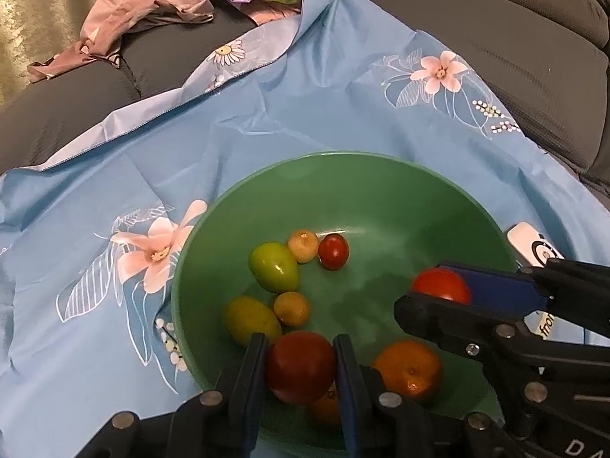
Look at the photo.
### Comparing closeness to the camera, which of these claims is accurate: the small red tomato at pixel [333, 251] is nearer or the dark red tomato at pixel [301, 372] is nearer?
the dark red tomato is nearer

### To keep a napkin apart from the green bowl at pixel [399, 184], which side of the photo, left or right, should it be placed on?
left

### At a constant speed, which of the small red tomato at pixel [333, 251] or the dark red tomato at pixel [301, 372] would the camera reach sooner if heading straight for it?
the dark red tomato

